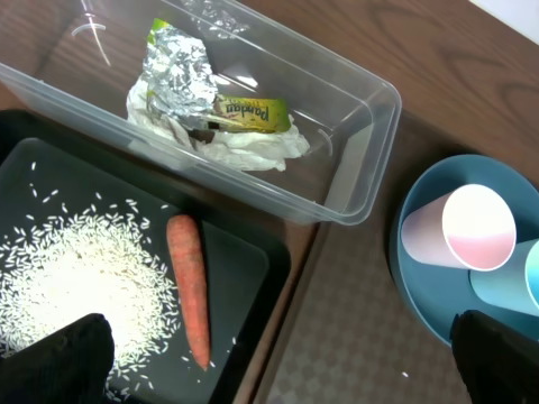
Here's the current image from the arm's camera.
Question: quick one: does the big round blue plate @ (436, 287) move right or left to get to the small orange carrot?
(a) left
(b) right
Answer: (a) left

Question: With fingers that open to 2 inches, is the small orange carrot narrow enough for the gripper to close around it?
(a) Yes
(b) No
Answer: (a) Yes

